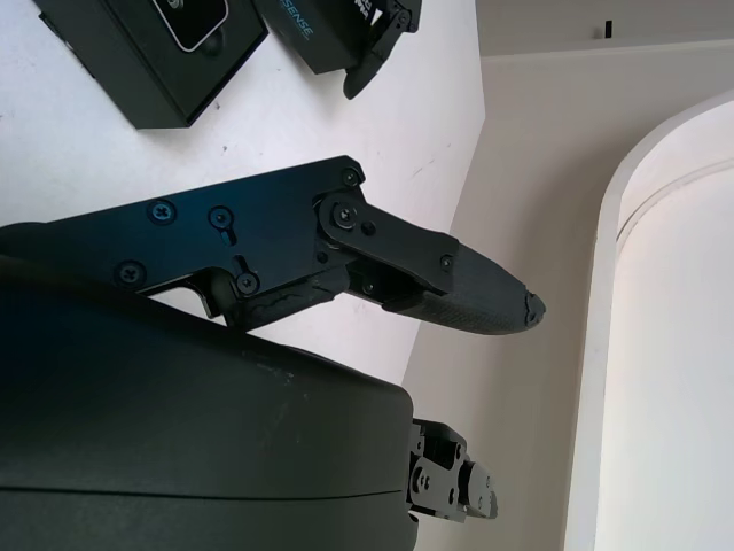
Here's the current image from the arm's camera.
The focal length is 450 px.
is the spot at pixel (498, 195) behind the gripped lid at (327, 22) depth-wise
yes
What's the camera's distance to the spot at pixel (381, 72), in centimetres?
around 50.4 cm
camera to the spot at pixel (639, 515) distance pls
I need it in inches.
around 24.6 in
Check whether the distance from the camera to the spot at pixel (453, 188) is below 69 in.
yes
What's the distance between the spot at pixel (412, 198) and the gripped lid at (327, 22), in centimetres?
around 37.3 cm
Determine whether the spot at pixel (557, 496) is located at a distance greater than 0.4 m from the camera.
yes
